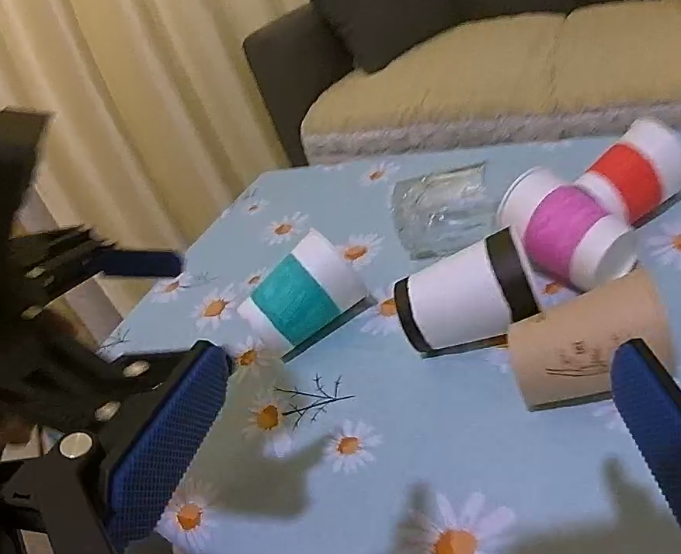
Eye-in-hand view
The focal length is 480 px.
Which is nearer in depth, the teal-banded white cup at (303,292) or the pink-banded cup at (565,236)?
pink-banded cup
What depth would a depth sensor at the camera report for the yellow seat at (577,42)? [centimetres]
78.4
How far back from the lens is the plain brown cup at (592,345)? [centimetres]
22.1
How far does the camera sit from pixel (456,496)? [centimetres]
24.4
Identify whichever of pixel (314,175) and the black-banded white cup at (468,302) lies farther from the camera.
pixel (314,175)
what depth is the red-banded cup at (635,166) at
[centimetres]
30.7
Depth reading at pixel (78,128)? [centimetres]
89.0
